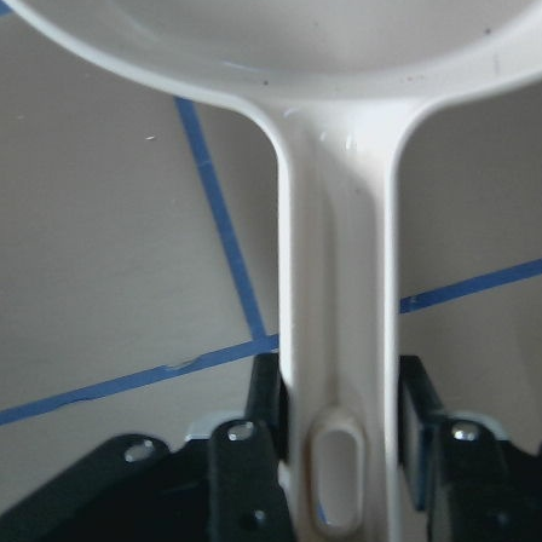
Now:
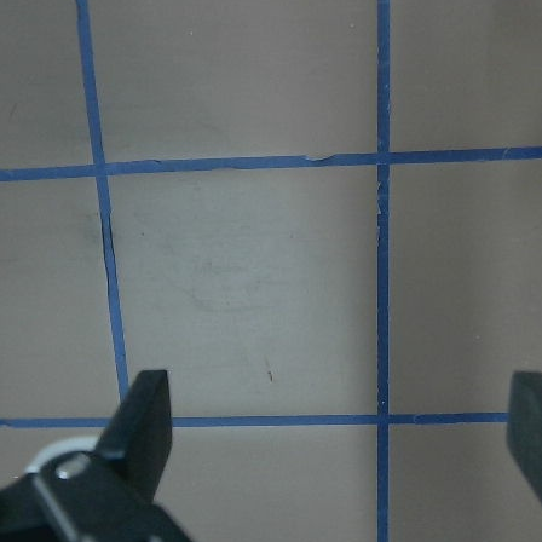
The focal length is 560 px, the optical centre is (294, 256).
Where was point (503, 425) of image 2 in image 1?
out of view
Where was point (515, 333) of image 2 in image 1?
hidden
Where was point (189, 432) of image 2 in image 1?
out of view
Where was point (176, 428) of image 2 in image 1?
out of view
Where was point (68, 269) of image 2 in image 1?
out of view
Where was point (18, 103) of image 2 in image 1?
out of view
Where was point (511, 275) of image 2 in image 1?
hidden
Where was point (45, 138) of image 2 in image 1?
out of view
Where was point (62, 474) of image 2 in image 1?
on the gripper
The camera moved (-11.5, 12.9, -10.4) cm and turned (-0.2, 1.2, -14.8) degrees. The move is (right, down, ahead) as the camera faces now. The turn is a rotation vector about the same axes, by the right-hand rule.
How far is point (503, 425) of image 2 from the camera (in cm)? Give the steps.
In image 1: out of view, so can't triangulate
Depth by eye ≈ 49.3 cm
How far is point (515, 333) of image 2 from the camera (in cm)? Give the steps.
In image 1: hidden, so can't triangulate
Depth by eye ≈ 47.9 cm
